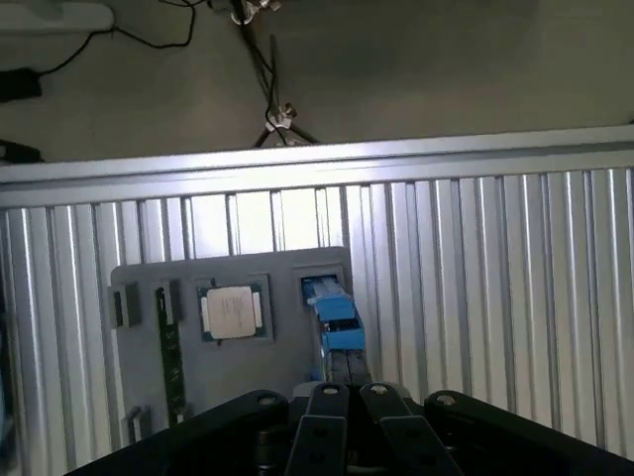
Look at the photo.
Question: How far does the grey holder @ (150, 372) lie from the point of view of this shot? (in cm) Reply in plain English.
Answer: It's about 33.2 cm away.

Question: Which sits further from the lens, the disk @ (336, 315) or the spot at pixel (519, 31)? Reply in plain English.
Answer: The spot at pixel (519, 31) is further away.

Question: depth of the spot at pixel (134, 118)
(in cm) Reply in plain English.
Answer: I'd estimate 114.3 cm.

Question: Checking: how far is the spot at pixel (98, 299) from my camera right now? (in cm) Reply in plain English.
Answer: 33.7 cm or so.

Question: I want to know how far the spot at pixel (588, 183) is from the camera. (in cm) Reply in plain English.
Answer: About 34.8 cm.

